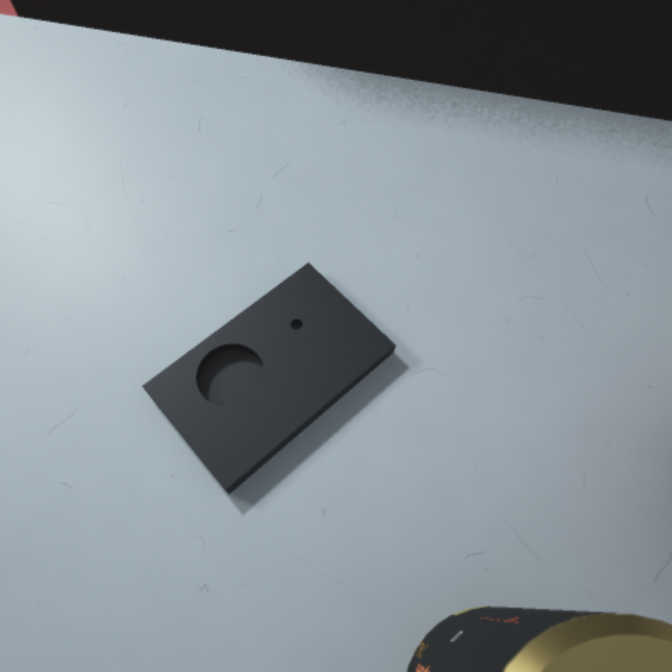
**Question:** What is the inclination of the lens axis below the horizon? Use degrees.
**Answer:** 64 degrees

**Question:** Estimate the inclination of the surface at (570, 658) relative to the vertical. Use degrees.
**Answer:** 89 degrees

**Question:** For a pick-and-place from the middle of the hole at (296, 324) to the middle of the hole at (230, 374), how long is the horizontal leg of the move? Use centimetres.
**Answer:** 4.1cm

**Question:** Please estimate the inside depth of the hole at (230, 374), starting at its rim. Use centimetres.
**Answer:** 0.7cm

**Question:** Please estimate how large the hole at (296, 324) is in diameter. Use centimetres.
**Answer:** 0.6cm

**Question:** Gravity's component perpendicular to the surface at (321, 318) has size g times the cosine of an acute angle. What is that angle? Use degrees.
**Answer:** 0 degrees

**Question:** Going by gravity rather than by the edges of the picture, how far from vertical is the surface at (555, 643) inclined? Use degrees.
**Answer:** 45 degrees

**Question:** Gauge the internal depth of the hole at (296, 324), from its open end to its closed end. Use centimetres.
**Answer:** 0.4cm

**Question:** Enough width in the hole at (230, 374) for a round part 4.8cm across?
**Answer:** No

